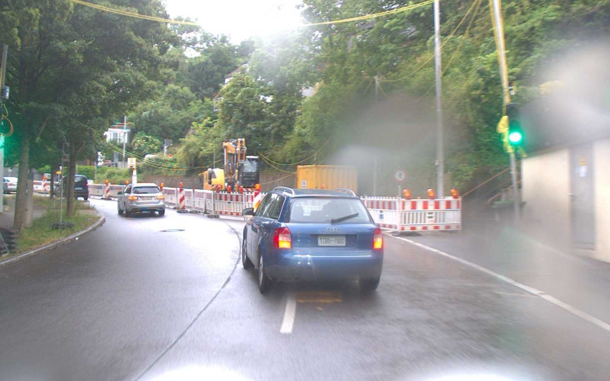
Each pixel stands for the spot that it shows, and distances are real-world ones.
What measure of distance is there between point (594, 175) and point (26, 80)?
14277 mm

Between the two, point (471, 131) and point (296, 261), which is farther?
point (471, 131)

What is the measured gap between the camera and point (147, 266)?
12.2 meters

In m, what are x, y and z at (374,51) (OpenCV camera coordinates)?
(3.88, -7.36, 35.39)

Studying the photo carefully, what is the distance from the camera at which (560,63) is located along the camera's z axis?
2261 centimetres

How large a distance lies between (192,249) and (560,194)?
8465mm

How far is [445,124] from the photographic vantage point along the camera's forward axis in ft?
75.0

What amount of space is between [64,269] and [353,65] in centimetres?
2955

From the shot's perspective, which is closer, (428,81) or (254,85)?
(428,81)

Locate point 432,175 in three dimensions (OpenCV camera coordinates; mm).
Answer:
(4701, -526, 23582)

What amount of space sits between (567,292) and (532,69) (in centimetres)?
1559

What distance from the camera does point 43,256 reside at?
48.3 ft

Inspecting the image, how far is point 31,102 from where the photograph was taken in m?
17.4

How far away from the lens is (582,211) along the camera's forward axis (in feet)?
42.8

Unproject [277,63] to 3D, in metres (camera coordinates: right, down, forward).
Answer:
(-1.85, -8.09, 42.63)

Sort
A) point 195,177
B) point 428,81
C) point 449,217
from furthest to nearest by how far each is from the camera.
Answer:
point 195,177 → point 428,81 → point 449,217

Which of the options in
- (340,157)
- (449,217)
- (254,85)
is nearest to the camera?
(449,217)

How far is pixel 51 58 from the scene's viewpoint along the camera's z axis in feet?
56.6

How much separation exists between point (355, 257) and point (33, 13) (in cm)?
866

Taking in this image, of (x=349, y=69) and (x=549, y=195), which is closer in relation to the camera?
(x=549, y=195)

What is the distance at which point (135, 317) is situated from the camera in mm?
7601

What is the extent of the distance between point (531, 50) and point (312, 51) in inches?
751

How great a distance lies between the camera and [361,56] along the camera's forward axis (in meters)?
35.3
